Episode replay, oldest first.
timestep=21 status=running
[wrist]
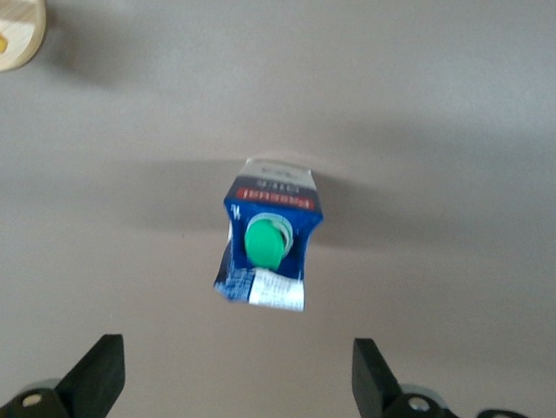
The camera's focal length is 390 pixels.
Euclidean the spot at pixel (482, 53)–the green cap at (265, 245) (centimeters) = 33
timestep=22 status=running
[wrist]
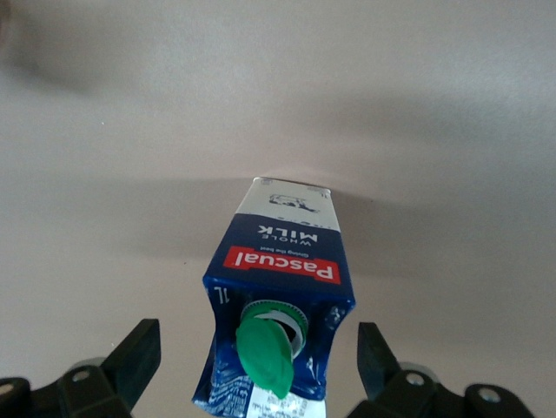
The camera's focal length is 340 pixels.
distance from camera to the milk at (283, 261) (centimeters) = 17
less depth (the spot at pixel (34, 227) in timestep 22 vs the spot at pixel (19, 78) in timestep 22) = spot at pixel (19, 78) in timestep 22
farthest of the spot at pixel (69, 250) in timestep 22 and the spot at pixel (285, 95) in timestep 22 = spot at pixel (69, 250) in timestep 22
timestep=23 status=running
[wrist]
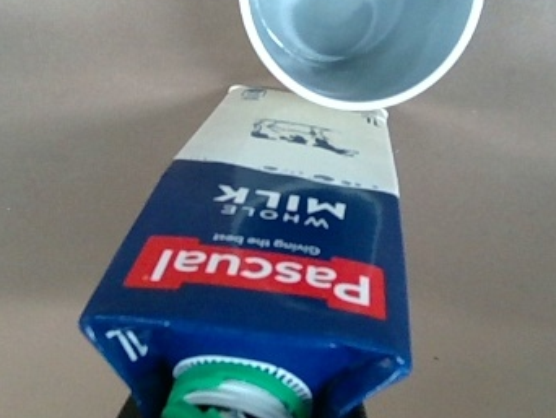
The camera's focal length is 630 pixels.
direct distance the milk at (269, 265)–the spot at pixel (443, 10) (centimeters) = 14
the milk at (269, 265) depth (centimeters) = 14
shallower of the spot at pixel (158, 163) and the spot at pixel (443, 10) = spot at pixel (443, 10)
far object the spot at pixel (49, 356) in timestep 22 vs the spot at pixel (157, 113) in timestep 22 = spot at pixel (49, 356) in timestep 22
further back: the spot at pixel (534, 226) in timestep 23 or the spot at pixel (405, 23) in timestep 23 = spot at pixel (534, 226) in timestep 23
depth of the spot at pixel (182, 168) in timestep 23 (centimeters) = 19
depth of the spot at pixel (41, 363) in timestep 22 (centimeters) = 43
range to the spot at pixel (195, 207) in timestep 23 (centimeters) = 17
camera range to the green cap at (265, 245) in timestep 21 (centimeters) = 26
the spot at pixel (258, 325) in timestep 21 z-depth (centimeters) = 51
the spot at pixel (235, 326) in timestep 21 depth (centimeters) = 51
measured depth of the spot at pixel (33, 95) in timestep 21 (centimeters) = 43
